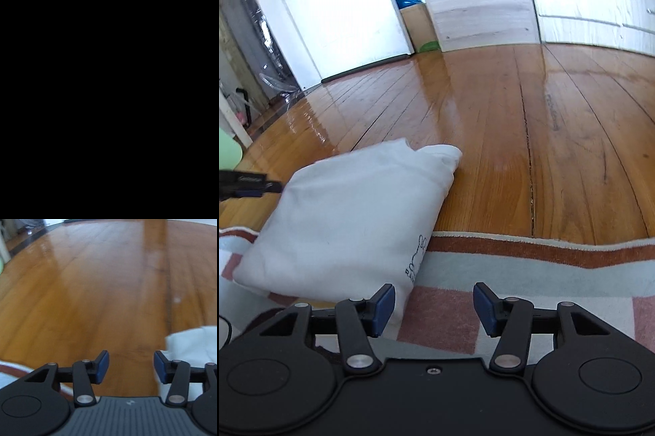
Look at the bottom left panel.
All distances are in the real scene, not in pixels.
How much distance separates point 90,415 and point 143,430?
0.021 m

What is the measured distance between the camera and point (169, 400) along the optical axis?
0.196ft

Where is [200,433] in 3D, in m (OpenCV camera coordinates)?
(0.030, 0.037, 0.038)

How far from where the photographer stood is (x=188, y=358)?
6.54 inches

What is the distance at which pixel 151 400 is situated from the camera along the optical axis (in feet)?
0.201

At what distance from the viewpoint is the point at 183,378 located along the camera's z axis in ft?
0.250

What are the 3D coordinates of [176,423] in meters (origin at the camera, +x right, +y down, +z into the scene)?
(0.023, 0.035, 0.044)

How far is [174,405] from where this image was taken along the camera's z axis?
5.6cm

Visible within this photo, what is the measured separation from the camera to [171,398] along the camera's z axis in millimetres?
60

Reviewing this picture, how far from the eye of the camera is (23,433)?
0.041 metres

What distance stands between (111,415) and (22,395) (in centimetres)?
4.4

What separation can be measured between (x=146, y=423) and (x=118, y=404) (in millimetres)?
16

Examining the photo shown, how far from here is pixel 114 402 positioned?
0.061m

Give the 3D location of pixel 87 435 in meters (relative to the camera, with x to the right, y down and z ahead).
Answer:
(-0.008, 0.036, 0.043)

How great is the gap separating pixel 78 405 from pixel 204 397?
0.184 ft

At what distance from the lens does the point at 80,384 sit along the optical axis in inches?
3.07

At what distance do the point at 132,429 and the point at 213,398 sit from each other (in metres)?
0.039
